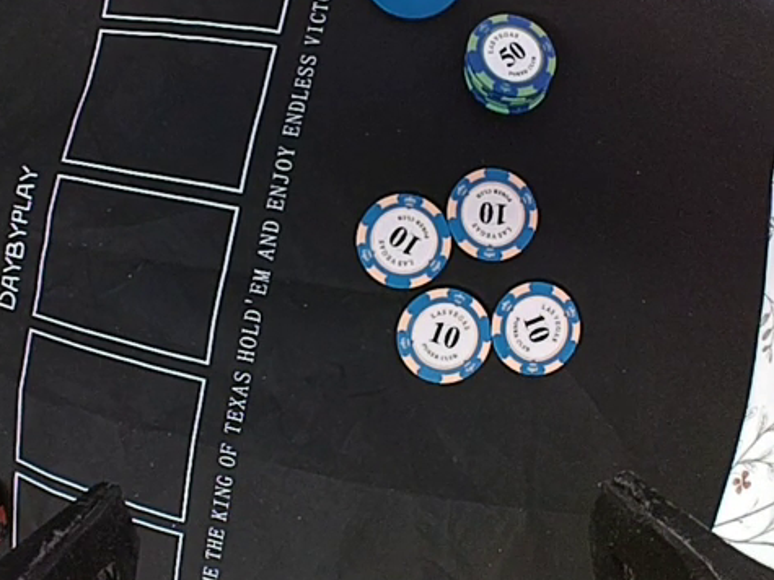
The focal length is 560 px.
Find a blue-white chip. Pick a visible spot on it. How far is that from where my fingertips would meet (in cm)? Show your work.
Where the fingertips would meet: pixel (363, 518), depth ≈ 9.3 cm
Blue-white chip: pixel (536, 321), depth ≈ 22.6 cm
Forward = object depth - fingertip depth = 22.6 - 9.3 = 13.3 cm
Right of the fingertips ≈ 7.5 cm
Down from the fingertips ≈ -1.5 cm
Distance = sqrt(forward^2 + right^2 + down^2) = sqrt(13.3^2 + 7.5^2 + (-1.5)^2) = 15.3 cm
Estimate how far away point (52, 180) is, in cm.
24.4
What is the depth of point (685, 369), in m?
0.221
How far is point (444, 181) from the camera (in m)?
0.235
